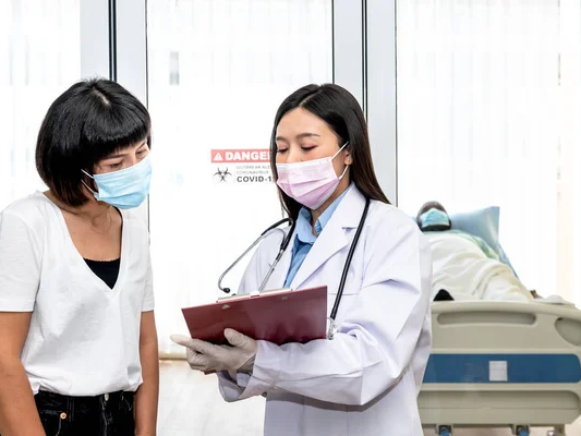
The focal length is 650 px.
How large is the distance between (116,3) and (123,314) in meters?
1.39

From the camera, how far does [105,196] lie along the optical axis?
1.30 metres

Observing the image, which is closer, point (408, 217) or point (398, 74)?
point (408, 217)

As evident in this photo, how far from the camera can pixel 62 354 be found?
4.06 ft

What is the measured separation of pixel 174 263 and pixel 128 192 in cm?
105

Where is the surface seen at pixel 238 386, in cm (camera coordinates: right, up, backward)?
(-10, -34, -130)

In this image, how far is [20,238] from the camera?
1194mm

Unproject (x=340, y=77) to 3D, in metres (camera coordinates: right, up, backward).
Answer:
(0.18, 0.50, -2.32)

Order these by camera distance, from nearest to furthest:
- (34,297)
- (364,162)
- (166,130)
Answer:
1. (34,297)
2. (364,162)
3. (166,130)

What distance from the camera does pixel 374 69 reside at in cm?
232

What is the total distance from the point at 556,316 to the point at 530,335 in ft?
0.40

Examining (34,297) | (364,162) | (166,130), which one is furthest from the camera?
(166,130)

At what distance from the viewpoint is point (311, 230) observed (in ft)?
4.91

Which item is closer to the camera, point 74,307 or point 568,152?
point 74,307

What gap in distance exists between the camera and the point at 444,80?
2.37m

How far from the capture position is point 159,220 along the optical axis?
2.36 metres

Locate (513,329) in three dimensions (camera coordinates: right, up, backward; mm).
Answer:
(821, -410, -2386)

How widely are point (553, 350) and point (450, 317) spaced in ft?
1.32

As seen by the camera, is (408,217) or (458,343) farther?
(458,343)

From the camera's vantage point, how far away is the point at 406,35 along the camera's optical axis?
2.36m

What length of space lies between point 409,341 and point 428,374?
125cm

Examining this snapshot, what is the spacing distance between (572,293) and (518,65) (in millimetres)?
870

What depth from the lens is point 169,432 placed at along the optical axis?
2.39m
